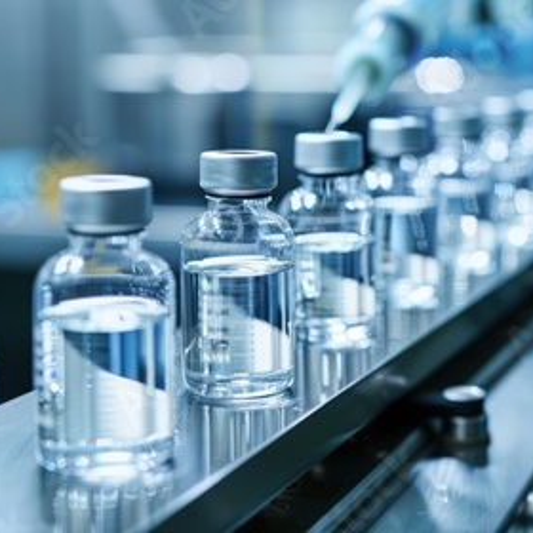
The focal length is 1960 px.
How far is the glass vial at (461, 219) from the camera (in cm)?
75.8
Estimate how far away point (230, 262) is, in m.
0.51
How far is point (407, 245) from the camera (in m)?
0.65
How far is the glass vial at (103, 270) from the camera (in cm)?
45.1
